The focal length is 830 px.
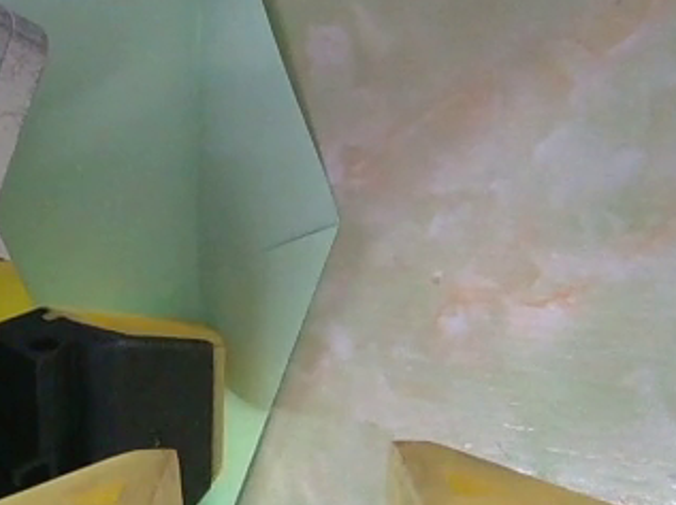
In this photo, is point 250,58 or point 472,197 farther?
point 250,58

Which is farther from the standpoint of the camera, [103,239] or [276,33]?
[103,239]

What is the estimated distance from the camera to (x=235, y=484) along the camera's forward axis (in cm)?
23.0

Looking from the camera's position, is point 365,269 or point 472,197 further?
point 365,269

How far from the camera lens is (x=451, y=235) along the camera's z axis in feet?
0.574

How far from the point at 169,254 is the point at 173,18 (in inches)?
2.58

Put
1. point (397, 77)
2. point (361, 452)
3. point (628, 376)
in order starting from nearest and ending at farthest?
point (628, 376), point (397, 77), point (361, 452)

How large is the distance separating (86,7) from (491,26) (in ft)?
0.458

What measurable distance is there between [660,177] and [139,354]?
102 millimetres

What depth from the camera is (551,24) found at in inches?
6.05

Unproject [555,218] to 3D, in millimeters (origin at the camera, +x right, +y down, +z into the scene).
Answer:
(40, -7, 160)

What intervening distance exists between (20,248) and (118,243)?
0.088 ft

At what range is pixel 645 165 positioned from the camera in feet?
0.484

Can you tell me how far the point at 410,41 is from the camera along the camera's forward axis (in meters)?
0.174

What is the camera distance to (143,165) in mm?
233

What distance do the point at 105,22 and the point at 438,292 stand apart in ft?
0.438

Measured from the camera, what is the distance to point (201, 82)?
217mm

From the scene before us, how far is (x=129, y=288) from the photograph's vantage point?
23.1cm

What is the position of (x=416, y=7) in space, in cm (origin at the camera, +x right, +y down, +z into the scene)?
(1.6, -5.1, 17.2)

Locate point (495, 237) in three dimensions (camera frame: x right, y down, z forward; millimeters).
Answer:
(31, -3, 168)

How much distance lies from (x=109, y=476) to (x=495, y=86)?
0.110 meters

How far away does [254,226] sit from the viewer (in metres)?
0.211

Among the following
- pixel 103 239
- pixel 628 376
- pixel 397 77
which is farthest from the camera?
pixel 103 239
